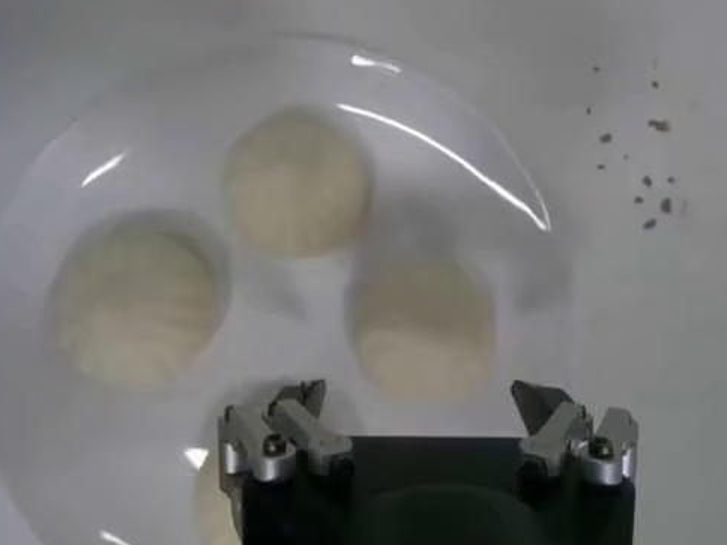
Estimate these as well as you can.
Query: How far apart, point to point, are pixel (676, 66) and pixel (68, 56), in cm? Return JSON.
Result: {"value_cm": 38.6}
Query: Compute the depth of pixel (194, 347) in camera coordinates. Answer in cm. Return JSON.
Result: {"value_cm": 26.9}
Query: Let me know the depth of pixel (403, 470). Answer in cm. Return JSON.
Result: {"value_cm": 14.7}
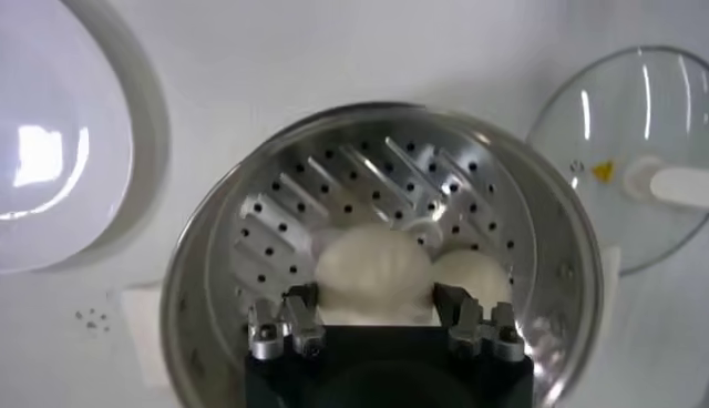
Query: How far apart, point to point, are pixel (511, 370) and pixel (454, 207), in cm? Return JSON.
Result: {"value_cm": 16.9}
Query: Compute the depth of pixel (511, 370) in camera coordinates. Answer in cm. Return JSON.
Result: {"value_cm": 14.2}
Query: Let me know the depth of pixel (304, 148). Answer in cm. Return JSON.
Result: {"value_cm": 27.1}
